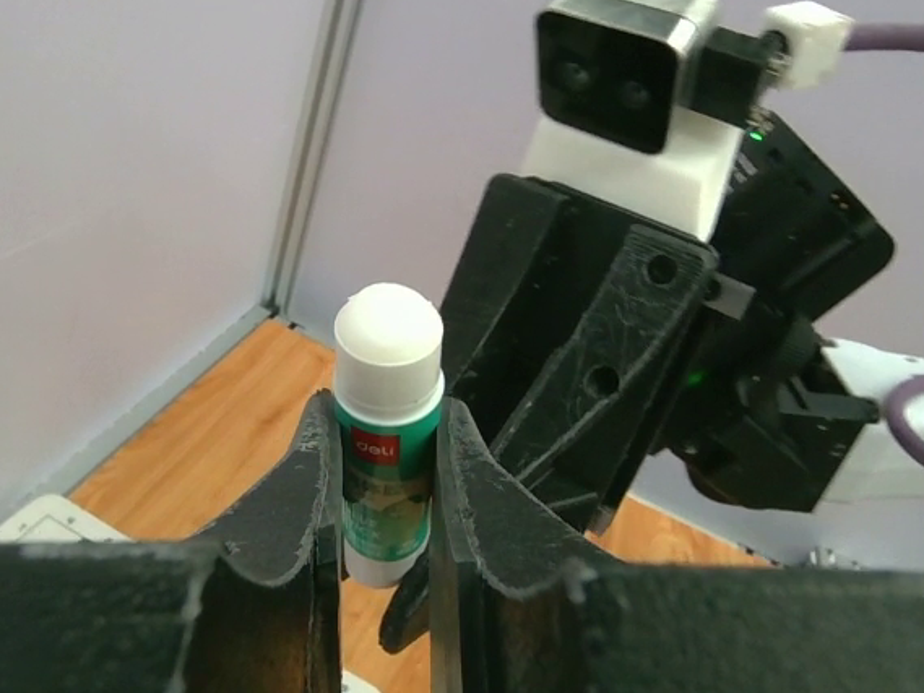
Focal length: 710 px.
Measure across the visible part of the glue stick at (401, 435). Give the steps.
Physical size: about 1.6 cm
Opposite edges: (341, 435), (434, 435)
Apparent size = 434 - 341 = 93 px
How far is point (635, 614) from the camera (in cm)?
3.3
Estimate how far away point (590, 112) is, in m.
0.197
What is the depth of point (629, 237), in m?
0.183
